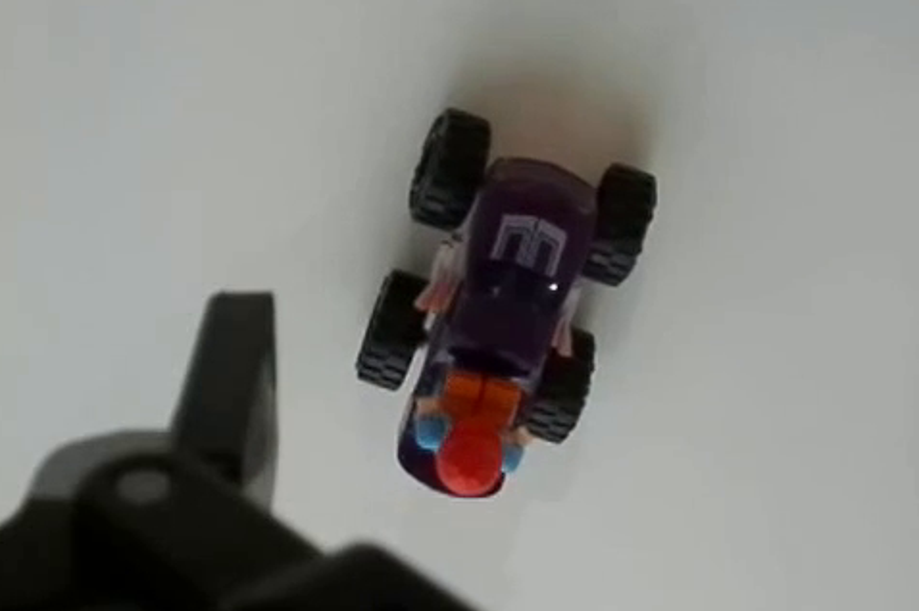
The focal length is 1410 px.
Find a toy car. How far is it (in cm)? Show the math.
Pixel: (545, 235)
Edge pixels: (436, 488), (544, 162)
Apparent size = √((544 − 436)² + (488 − 162)²) = 343 px
Real size ≈ 7.3 cm
Distance from the camera = focal length × real size / apparent size = 1410 × 7.3 / 343 = 30.0 cm
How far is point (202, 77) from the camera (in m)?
0.34
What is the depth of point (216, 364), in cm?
13.9
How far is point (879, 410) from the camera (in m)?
0.34
